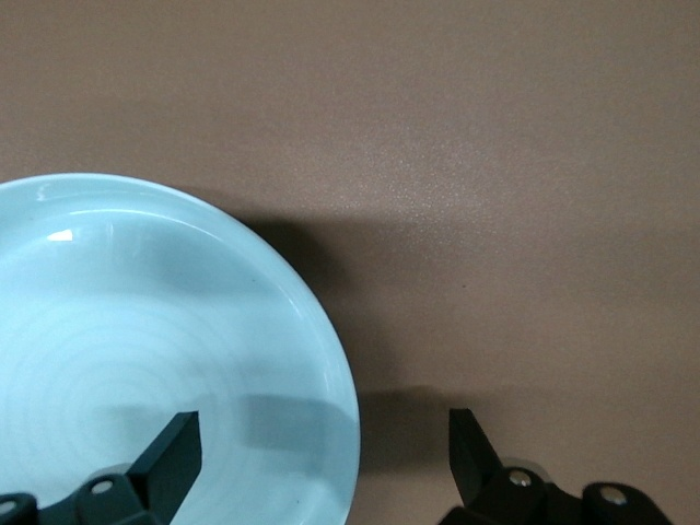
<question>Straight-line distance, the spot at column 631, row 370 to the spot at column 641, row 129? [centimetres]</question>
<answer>~9.4 cm</answer>
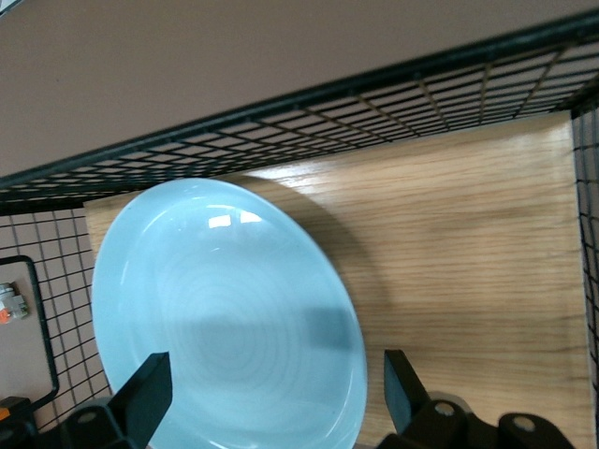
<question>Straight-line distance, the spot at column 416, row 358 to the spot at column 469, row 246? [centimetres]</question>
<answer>~6.0 cm</answer>
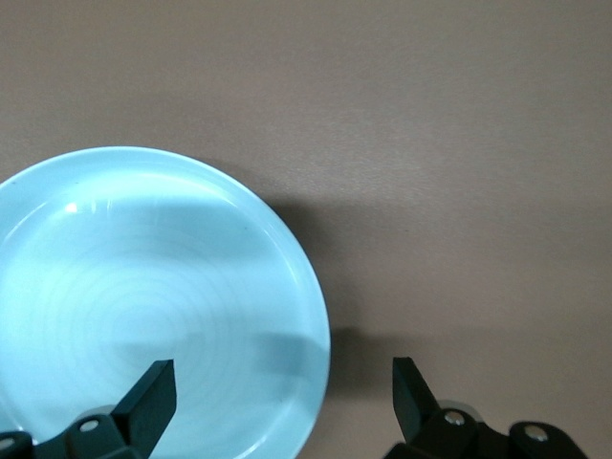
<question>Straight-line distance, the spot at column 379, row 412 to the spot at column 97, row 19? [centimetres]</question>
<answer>~24.1 cm</answer>
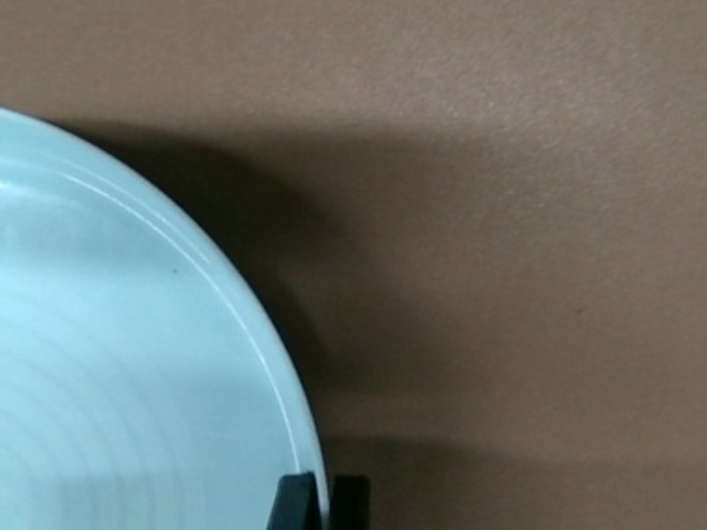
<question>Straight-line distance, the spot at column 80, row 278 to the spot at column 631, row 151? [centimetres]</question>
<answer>~13.0 cm</answer>
